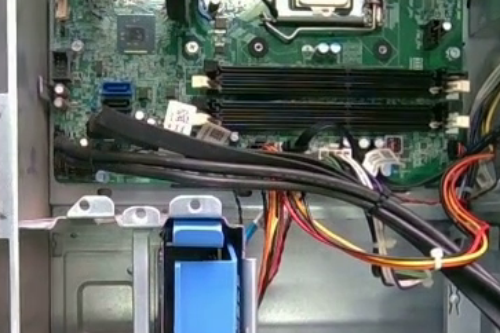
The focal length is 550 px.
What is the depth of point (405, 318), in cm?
34.8
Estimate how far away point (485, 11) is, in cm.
32.0
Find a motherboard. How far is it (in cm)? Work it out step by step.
Pixel: (237, 17)
Opposite edges: (51, 35), (462, 35)
Apparent span = 462 − 51 = 411 px
True span ≈ 24.6 cm
Depth = focal length × true span ÷ apparent span = 550 × 24.6 ÷ 411 = 32.9 cm
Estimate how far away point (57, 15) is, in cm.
31.0
